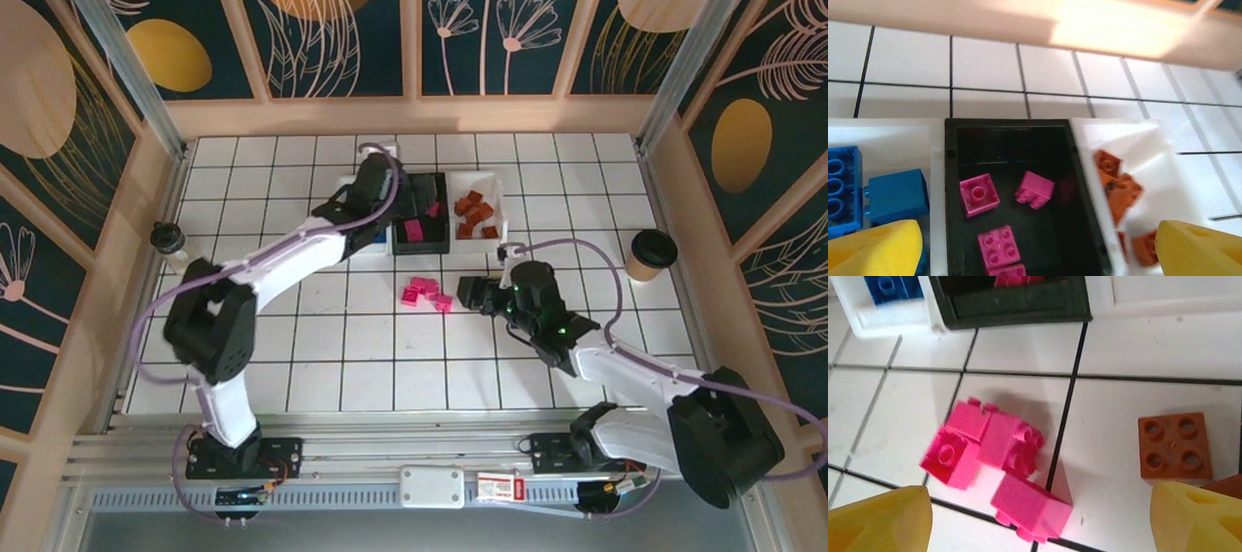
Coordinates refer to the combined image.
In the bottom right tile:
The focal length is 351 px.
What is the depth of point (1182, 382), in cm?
19.9
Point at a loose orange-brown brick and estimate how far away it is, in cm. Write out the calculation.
Pixel: (1176, 445)
Endpoints: (1140, 450), (1209, 446)
Apparent size = √((1209 − 1140)² + (450 − 446)²) = 69 px
Physical size ≈ 3.2 cm
Depth = focal length × physical size / apparent size = 351 × 3.2 / 69 = 16.3 cm
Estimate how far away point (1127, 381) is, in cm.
21.5
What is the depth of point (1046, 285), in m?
0.219
